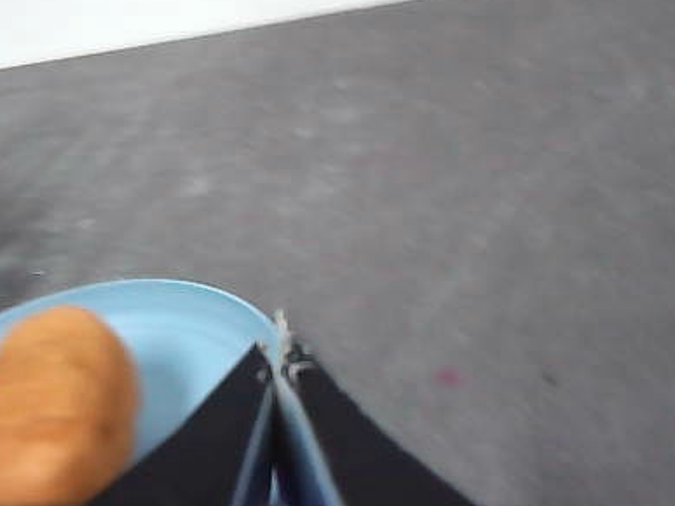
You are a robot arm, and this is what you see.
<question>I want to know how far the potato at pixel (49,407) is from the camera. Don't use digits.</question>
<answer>twenty-six centimetres</answer>
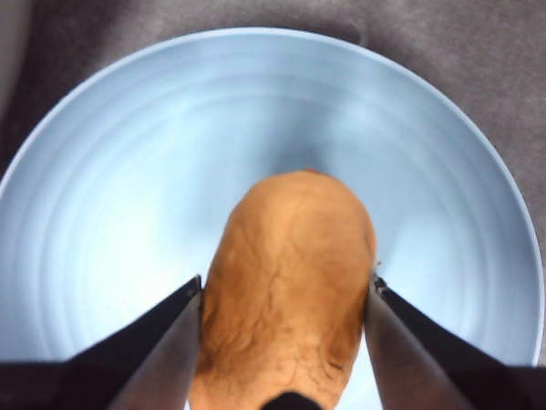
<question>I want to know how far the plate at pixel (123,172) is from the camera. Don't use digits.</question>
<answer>sixteen centimetres</answer>
